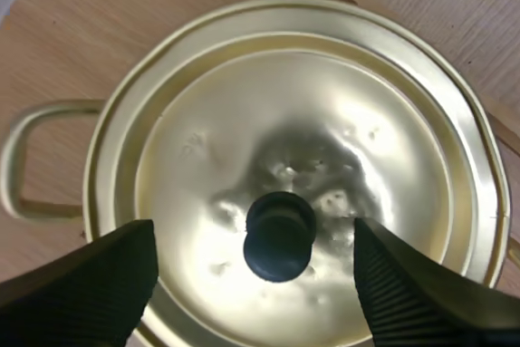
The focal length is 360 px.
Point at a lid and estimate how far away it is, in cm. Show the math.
Pixel: (310, 98)
Edge pixels: (86, 180), (505, 180)
Apparent size = 505 - 86 = 419 px
Actual size ≈ 15.9 cm
Depth = focal length * actual size / apparent size = 360 * 15.9 / 419 = 13.7 cm
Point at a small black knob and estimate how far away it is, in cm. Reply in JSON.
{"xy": [280, 236], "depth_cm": 11.6}
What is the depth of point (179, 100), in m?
0.140
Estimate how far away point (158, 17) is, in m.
0.210
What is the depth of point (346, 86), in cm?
13.3
